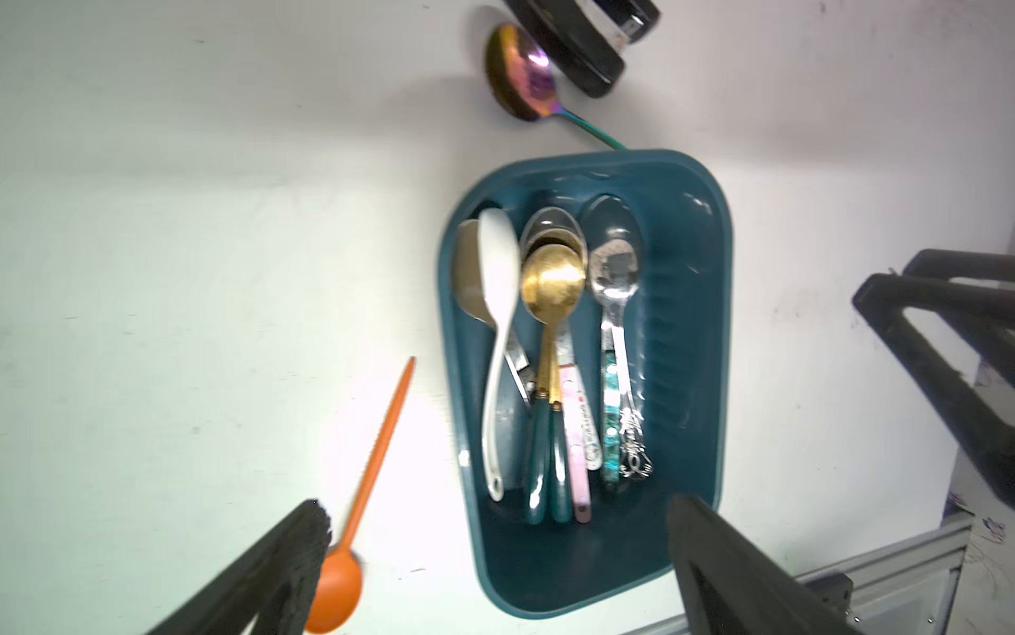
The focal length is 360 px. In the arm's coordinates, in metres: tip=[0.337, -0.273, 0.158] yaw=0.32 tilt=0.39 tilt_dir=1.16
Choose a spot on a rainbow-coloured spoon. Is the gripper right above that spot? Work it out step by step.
Rainbow-coloured spoon: at (519, 71)
Spot straight below the gripper: (457, 388)
Error right in the image ≈ 0.044 m
Error up in the image ≈ 0.155 m
Image right, in the arm's axes = (cos(yaw), sin(yaw)) = (cos(0.32), sin(0.32)) = (0.949, 0.315)
Image up, in the arm's axes = (-sin(yaw), cos(yaw)) = (-0.315, 0.949)
Move = error right × image right + error up × image up = 0.044 × (0.949, 0.315) + 0.155 × (-0.315, 0.949) = (-0.007, 0.161) m
Goal = tip + move = (0.337, -0.273) + (-0.007, 0.161) = (0.330, -0.112) m
Distance to move = √((-0.007)² + 0.161²) = 0.161 m
Lined up (within 0.02 m)? 0.161 ≥ 0.02, so no
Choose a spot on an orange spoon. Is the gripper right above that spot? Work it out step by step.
Orange spoon: at (378, 446)
Spot straight below the gripper: (457, 388)
Error right in the image ≈ -0.044 m
Error up in the image ≈ -0.055 m
Image right, in the arm's axes = (cos(yaw), sin(yaw)) = (cos(0.32), sin(0.32)) = (0.949, 0.315)
Image up, in the arm's axes = (-sin(yaw), cos(yaw)) = (-0.315, 0.949)
Move = error right × image right + error up × image up = -0.044 × (0.949, 0.315) + (-0.055) × (-0.315, 0.949) = (-0.024, -0.066) m
Goal = tip + move = (0.337, -0.273) + (-0.024, -0.066) = (0.313, -0.339) m
Distance to move = √((-0.024)² + (-0.066)²) = 0.070 m
Lined up (within 0.02 m)? 0.070 ≥ 0.02, so no
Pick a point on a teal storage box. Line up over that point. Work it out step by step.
Teal storage box: at (685, 329)
Spot straight below the gripper: (457, 388)
Error right in the image ≈ 0.155 m
Error up in the image ≈ 0.014 m
Image right, in the arm's axes = (cos(yaw), sin(yaw)) = (cos(0.32), sin(0.32)) = (0.949, 0.315)
Image up, in the arm's axes = (-sin(yaw), cos(yaw)) = (-0.315, 0.949)
Move = error right × image right + error up × image up = 0.155 × (0.949, 0.315) + 0.014 × (-0.315, 0.949) = (0.143, 0.062) m
Goal = tip + move = (0.337, -0.273) + (0.143, 0.062) = (0.480, -0.211) m
Distance to move = √(0.143² + 0.062²) = 0.156 m
Lined up to begin with (within 0.02 m)? 0.156 ≥ 0.02, so no
